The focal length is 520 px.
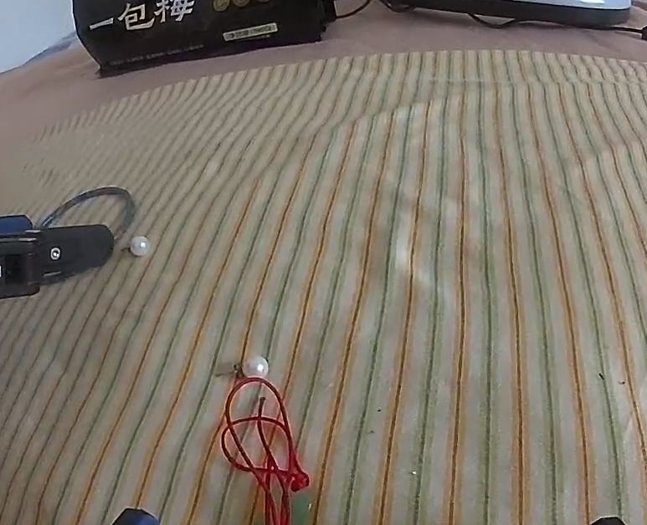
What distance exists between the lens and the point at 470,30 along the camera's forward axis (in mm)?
385

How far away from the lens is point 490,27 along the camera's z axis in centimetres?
38.8

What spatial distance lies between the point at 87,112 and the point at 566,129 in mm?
355

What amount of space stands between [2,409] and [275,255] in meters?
0.130

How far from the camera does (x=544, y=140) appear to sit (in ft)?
0.775

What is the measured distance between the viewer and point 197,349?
0.178m

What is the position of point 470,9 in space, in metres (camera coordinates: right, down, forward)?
(0.116, -0.220, 0.387)

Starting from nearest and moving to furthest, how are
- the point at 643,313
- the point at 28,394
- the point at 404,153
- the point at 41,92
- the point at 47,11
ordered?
the point at 643,313
the point at 28,394
the point at 404,153
the point at 41,92
the point at 47,11

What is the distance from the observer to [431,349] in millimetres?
159

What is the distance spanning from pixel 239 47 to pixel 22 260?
0.323 m

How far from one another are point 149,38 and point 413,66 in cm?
25.5

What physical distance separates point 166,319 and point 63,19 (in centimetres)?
99.0

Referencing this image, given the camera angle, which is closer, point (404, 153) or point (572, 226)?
point (572, 226)

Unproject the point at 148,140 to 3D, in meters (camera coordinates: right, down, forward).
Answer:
(-0.111, -0.082, 0.312)

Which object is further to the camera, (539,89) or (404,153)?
(539,89)

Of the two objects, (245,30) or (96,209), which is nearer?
(96,209)

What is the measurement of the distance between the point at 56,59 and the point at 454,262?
2.133 feet

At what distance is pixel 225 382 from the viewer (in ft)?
0.546

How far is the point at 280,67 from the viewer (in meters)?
0.352

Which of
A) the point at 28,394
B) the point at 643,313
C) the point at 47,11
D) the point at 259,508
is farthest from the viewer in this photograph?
the point at 47,11

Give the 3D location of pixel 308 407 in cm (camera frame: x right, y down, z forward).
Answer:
(-0.5, 4.4, 15.3)

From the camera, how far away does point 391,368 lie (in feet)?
0.516

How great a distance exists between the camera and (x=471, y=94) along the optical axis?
10.91 inches
